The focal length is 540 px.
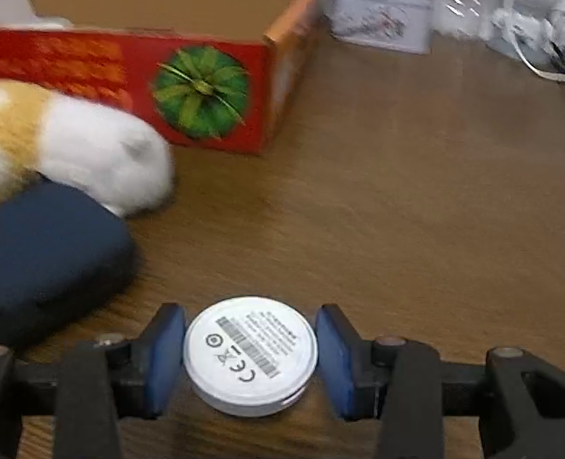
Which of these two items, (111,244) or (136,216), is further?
(136,216)

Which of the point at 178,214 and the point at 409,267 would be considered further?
the point at 178,214

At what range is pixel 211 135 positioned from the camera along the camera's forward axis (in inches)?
12.47

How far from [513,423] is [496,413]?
0.42 inches

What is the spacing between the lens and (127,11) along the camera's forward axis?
504mm

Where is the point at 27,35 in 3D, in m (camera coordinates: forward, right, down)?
(0.295, -0.159, -0.120)

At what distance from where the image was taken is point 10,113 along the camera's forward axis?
230 mm

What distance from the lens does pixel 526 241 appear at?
0.271 metres

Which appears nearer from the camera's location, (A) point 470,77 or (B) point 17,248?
(B) point 17,248

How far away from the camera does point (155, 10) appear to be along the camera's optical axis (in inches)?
19.66

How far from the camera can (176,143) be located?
326mm

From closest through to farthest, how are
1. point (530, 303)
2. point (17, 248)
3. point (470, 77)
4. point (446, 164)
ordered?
point (17, 248) → point (530, 303) → point (446, 164) → point (470, 77)

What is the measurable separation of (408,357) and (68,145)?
0.197 m

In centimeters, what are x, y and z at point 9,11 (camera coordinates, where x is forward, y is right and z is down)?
(47.8, -28.5, -22.4)

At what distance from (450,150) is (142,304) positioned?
0.236 m

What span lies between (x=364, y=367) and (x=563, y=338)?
0.507ft

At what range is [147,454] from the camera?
6.27 inches

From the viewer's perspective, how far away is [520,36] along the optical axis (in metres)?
0.575

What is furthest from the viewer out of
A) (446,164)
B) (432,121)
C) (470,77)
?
(470,77)

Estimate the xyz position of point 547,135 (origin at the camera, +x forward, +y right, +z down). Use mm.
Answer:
(388, 212, -71)

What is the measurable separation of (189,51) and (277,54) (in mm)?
50

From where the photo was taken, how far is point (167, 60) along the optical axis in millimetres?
292

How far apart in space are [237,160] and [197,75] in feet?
0.182
